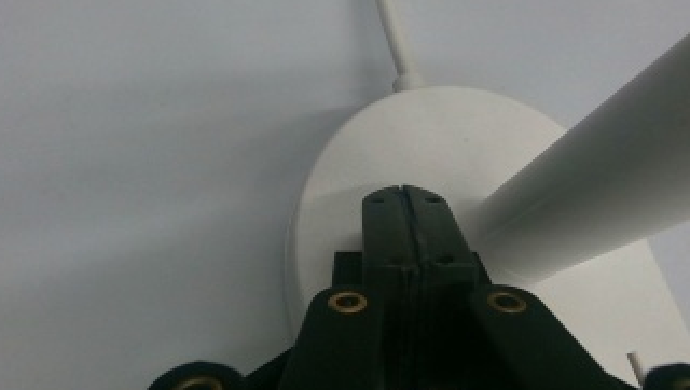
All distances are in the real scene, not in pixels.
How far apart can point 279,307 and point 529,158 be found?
0.274 feet

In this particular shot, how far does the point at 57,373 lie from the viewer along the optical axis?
0.118m

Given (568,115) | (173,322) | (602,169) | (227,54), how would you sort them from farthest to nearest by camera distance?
(568,115), (227,54), (173,322), (602,169)

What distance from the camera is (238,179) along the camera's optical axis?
147 millimetres

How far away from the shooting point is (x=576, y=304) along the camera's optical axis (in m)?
0.116

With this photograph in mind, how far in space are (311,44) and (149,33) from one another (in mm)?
55

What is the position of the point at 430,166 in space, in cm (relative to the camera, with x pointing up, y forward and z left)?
(0.7, 12.5, -2.3)

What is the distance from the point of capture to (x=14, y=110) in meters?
0.142

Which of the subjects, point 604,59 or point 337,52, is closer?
point 337,52

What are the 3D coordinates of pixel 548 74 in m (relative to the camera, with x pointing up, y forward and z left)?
(0.050, 0.190, -0.084)

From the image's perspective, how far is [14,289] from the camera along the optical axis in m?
0.124

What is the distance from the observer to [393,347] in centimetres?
7.7

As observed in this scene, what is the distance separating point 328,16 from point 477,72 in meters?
0.062

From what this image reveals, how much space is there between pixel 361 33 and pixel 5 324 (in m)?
0.144

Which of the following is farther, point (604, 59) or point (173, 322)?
point (604, 59)

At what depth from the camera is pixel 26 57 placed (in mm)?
149

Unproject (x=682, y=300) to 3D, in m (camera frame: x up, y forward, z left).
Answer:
(-0.038, 0.162, -0.121)

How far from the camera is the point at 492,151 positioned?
13.1cm

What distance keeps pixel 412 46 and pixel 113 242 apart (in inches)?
4.94

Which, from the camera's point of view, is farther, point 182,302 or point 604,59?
point 604,59

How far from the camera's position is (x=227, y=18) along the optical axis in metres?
0.169

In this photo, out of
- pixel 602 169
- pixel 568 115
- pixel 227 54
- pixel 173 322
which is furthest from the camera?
pixel 568 115
